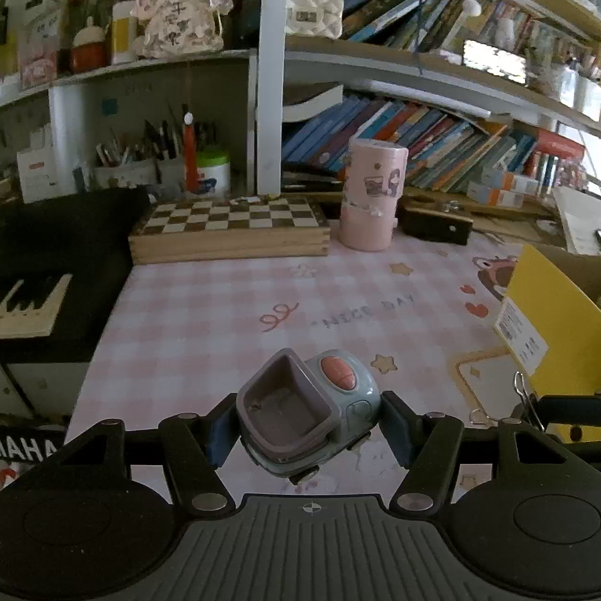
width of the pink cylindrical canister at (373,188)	8.1 cm.
